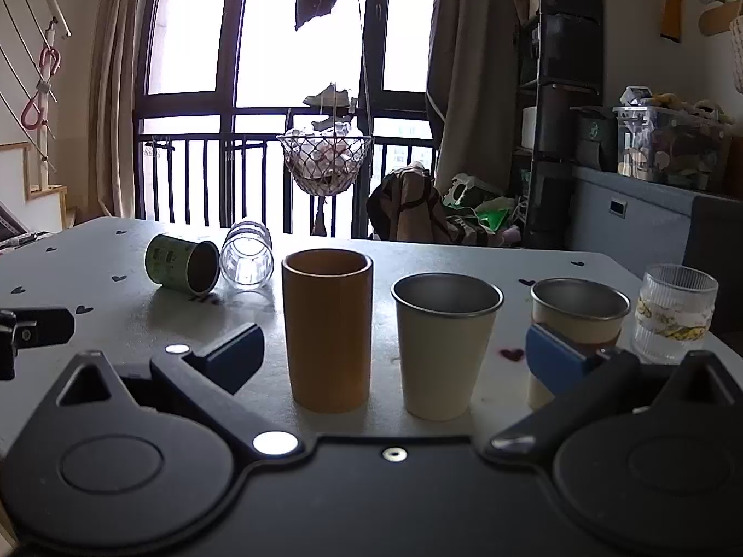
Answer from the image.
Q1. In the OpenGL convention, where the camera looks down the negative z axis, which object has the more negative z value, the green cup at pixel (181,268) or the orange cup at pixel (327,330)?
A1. the green cup

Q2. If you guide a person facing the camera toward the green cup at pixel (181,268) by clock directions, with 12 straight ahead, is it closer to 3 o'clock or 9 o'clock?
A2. 3 o'clock

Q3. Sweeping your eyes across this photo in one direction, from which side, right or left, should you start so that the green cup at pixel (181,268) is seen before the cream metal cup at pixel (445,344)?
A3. left

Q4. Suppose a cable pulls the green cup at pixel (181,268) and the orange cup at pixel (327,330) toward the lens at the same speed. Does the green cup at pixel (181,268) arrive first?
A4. no

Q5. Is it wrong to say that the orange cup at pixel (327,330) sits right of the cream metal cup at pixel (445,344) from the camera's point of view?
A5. yes

